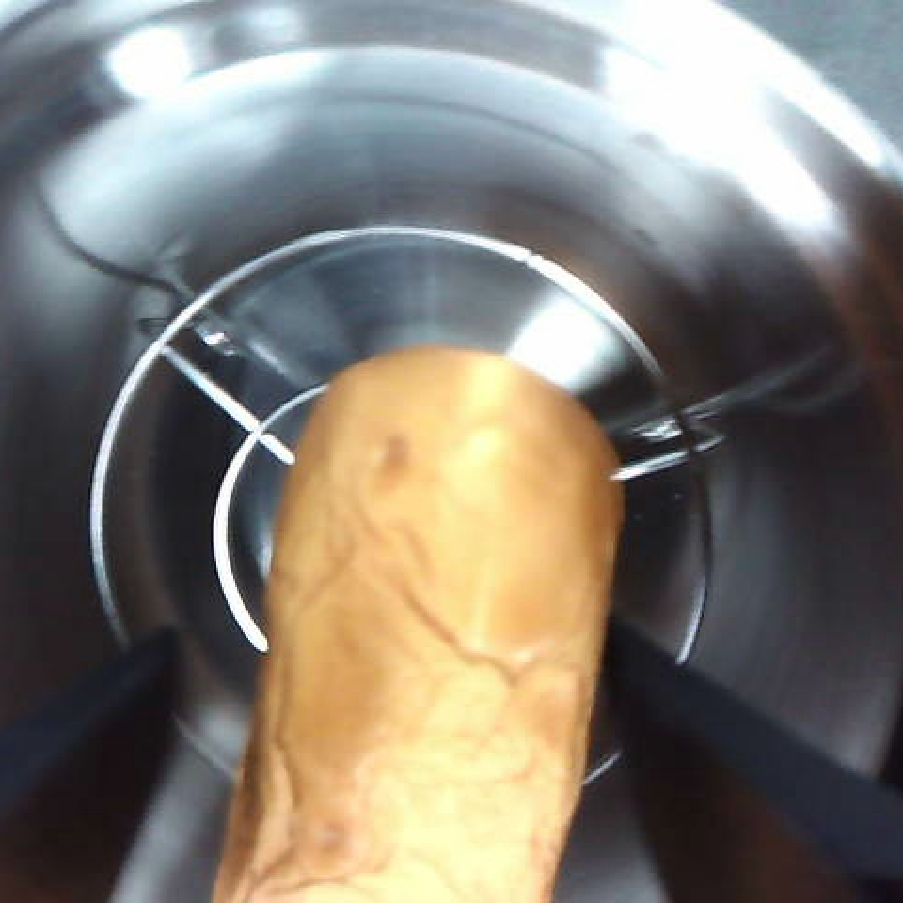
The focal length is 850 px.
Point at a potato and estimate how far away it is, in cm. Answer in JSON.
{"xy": [433, 640], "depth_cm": 10.0}
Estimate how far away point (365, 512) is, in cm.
10.2
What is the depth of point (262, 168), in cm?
12.9
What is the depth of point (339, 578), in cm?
10.2
